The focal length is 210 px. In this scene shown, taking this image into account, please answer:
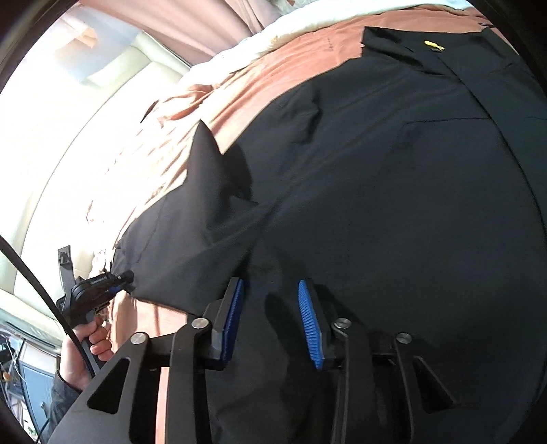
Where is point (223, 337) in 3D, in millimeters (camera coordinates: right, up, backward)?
(-17, -40, -72)

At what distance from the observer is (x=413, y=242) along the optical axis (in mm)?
96

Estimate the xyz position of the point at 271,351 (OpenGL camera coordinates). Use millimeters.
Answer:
(1, -72, -114)

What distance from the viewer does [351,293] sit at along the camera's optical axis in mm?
106

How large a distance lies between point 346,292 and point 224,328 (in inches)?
2.69

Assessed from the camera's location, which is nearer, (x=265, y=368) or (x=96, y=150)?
(x=265, y=368)

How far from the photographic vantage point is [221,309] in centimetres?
8.8

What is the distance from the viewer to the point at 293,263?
0.437ft

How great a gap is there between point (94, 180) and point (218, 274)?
2.846 feet

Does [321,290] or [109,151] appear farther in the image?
[109,151]

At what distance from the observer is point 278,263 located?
13.8 centimetres

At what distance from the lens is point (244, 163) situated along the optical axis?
21.0 centimetres

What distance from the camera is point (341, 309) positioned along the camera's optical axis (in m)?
0.105

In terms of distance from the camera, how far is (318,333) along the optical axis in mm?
73

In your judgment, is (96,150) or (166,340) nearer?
(166,340)

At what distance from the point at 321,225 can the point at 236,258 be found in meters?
0.065

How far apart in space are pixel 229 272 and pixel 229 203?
0.218ft
